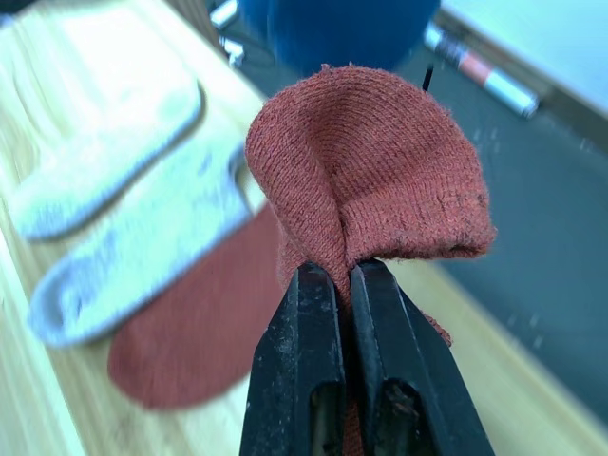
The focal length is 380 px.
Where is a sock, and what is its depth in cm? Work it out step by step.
Pixel: (64, 192)
Opposite edges: (18, 232), (192, 77)
Apparent size = sqrt((192 - 18)^2 + (232 - 77)^2) = 233 px
True size: about 18.3 cm
Depth = focal length * true size / apparent size = 380 * 18.3 / 233 = 29.8 cm
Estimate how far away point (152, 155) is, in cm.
30.2
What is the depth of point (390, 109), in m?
0.097
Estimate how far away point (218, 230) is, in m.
0.260
